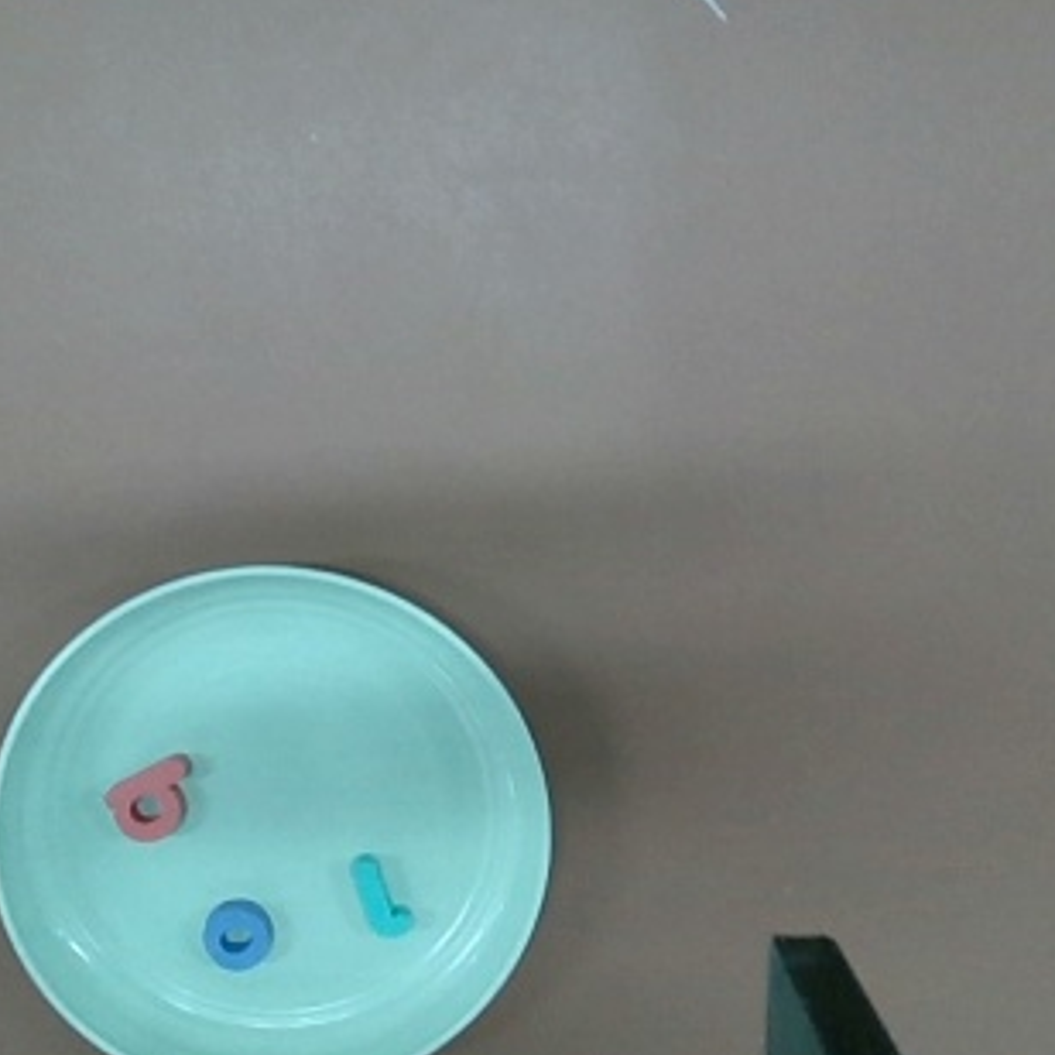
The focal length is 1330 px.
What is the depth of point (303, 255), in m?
0.471
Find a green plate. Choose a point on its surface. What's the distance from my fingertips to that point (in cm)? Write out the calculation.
Where the fingertips would meet: pixel (379, 965), depth ≈ 16.4 cm
Green plate: pixel (340, 731), depth ≈ 48.6 cm
Ahead = object depth - fingertip depth = 48.6 - 16.4 = 32.2 cm
Right of the fingertips ≈ -3.4 cm
Down from the fingertips ≈ 3.6 cm
Distance = √(ahead² + right² + down²) = √(32.2² + (-3.4)² + 3.6²) = 32.6 cm
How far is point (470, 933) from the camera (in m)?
0.488
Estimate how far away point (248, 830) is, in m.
0.489
